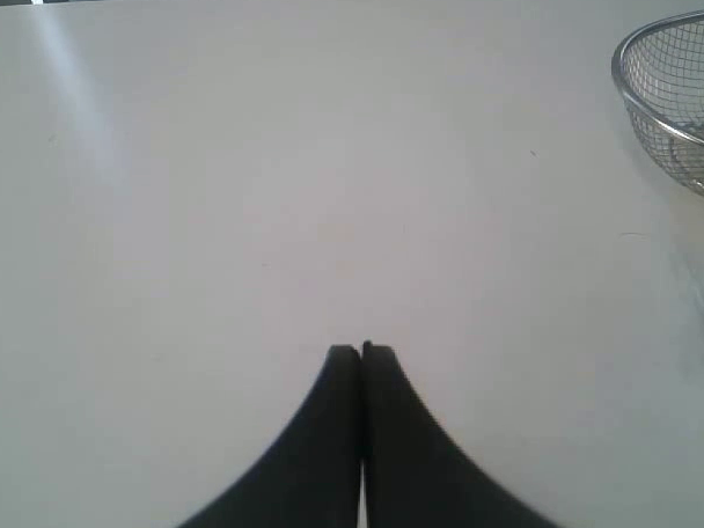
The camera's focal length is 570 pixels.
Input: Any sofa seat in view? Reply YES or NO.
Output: NO
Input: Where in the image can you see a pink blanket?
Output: I don't see any pink blanket in this image.
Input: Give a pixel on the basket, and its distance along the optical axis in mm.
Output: (627,92), 335 millimetres
